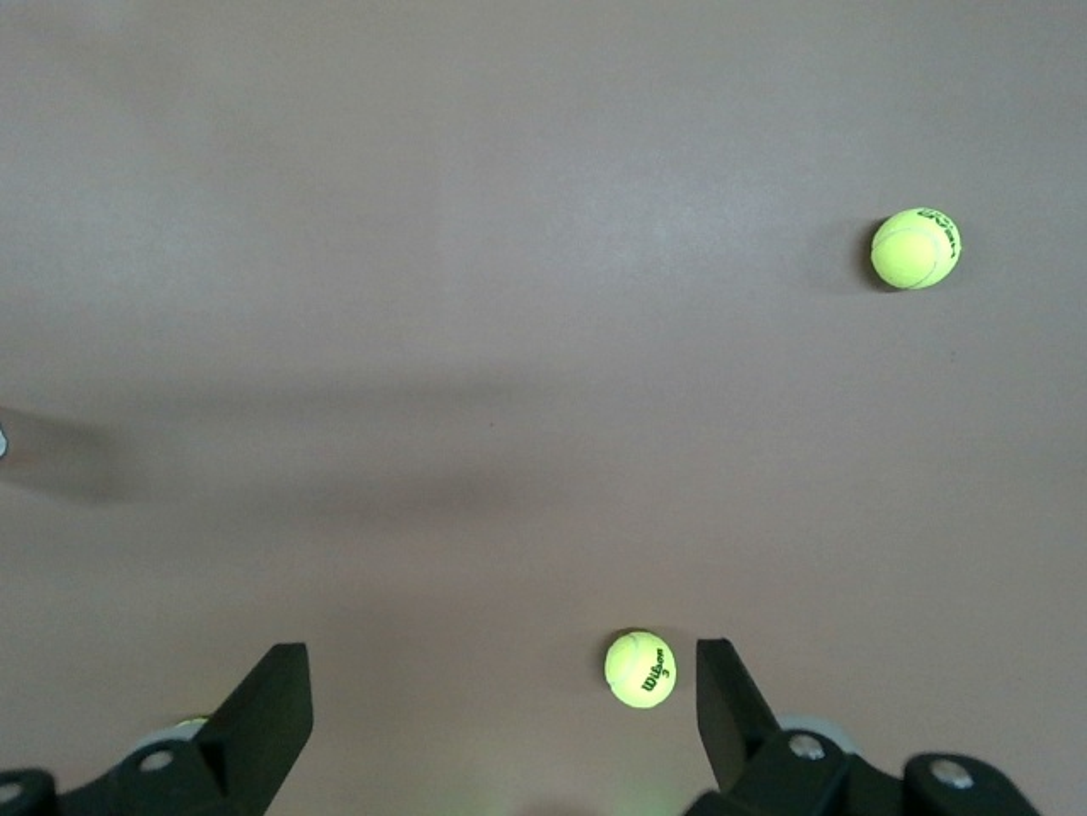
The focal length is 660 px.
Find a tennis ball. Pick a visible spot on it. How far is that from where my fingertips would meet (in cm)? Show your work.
Where the fingertips would meet: at (504, 650), depth ~ 16.4 cm
Tennis ball: at (914, 245), depth ~ 53.8 cm
Forward = object depth - fingertip depth = 53.8 - 16.4 = 37.4 cm
Right of the fingertips ~ 31.4 cm
Down from the fingertips ~ -19.6 cm
Distance = sqrt(forward**2 + right**2 + down**2) = sqrt(37.4**2 + 31.4**2 + (-19.6)**2) = 52.6 cm
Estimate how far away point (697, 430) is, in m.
0.62
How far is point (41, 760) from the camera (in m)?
0.71
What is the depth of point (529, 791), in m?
0.70
